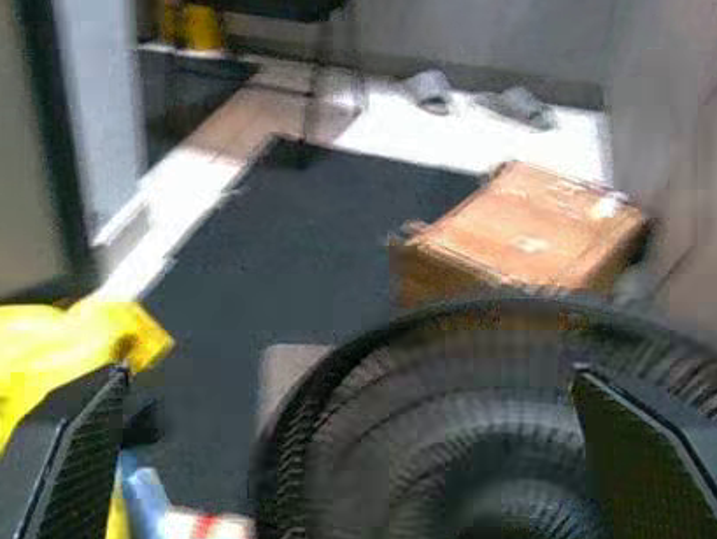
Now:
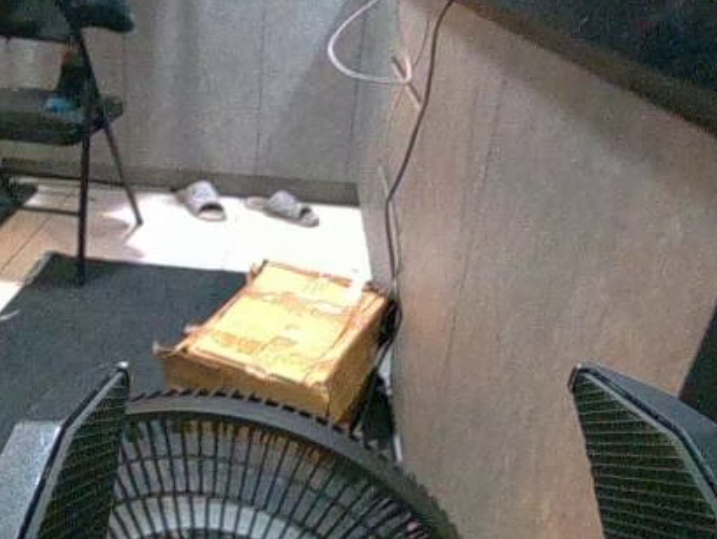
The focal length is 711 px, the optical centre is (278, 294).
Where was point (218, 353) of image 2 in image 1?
[455, 252]
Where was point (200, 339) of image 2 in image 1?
[433, 237]
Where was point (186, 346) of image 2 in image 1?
[417, 243]
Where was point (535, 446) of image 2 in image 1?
out of view
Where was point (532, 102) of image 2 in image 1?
out of view
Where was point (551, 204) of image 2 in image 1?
out of view
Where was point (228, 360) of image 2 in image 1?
[466, 261]
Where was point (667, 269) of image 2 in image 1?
out of view
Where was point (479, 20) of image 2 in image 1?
out of view
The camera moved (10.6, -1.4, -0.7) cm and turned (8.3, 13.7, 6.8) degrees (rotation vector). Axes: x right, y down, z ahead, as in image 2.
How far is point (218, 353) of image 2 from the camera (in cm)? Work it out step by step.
Same point in image 1: (455, 252)
Lens distortion: small
Corrected for the turn = (455, 252) rotated by (-8.3, -13.7, -6.8) degrees = (282, 345)
Parallax in x = 282 − 218 = 64 px
Pixels from centre = 282 − 278 = 4 px
Depth = (focal length × move right − pixels from centre × move ahead) / parallax = (711 × 10.6 − 4 × (-0.7)) / 64 = (7536.6 − (-2.8)) / 64 = 7539.4 / 64 = 117.8 cm
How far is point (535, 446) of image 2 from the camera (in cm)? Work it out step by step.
Same point in image 1: out of view, so can't triangulate
Depth by eye ≈ 57.9 cm
